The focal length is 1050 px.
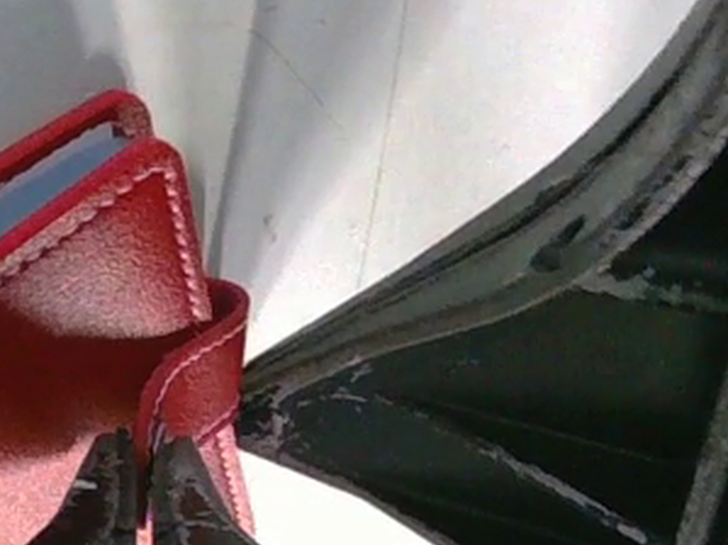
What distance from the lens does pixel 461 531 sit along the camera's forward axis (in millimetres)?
173

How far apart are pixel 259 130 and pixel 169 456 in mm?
64

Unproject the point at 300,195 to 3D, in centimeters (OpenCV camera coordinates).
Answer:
(-1.2, -1.4, 19.1)

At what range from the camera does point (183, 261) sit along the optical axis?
0.15 m

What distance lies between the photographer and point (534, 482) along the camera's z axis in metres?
0.16

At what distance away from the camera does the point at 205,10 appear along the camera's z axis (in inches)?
5.88

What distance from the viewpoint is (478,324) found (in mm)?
150

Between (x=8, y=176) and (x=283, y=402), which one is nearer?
(x=8, y=176)

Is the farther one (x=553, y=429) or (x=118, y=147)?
(x=553, y=429)

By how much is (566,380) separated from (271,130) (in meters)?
0.06

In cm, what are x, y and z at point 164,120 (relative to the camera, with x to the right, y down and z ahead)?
(-3.0, -2.2, 15.4)

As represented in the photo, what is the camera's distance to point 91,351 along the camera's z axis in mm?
141

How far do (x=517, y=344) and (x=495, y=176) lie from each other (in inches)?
3.88

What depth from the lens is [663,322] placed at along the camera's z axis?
5.67 inches

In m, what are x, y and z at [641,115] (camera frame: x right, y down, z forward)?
(0.035, -0.020, 0.146)

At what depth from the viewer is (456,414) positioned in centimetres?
16.5

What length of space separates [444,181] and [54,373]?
11.5 centimetres

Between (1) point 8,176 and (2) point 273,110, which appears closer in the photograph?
(1) point 8,176

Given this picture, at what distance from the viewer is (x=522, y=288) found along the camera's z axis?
0.14 metres

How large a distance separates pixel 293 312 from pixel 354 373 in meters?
0.04

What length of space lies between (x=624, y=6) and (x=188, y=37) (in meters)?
0.14
